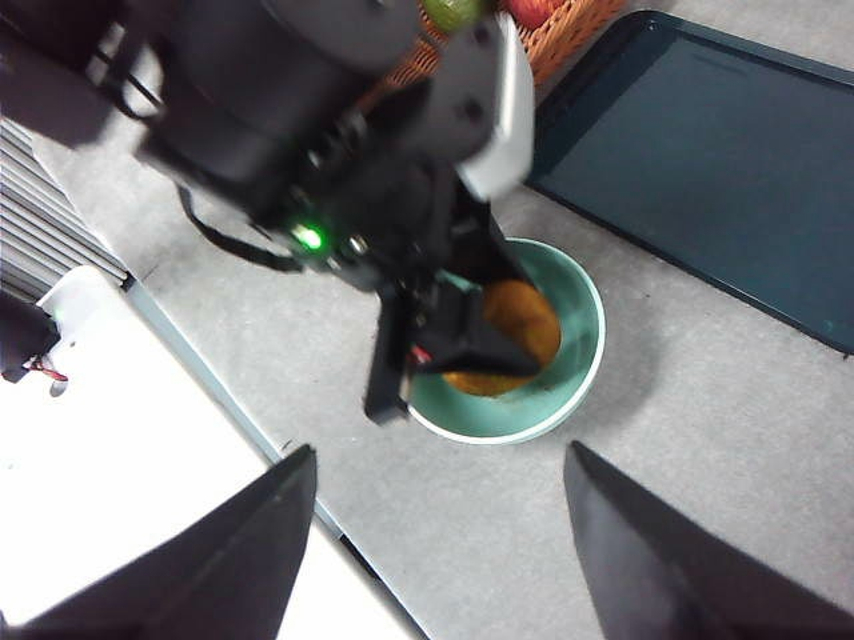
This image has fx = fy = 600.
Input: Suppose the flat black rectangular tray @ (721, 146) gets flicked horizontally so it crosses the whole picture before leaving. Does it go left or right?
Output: left
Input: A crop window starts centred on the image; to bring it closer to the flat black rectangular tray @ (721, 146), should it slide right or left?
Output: right
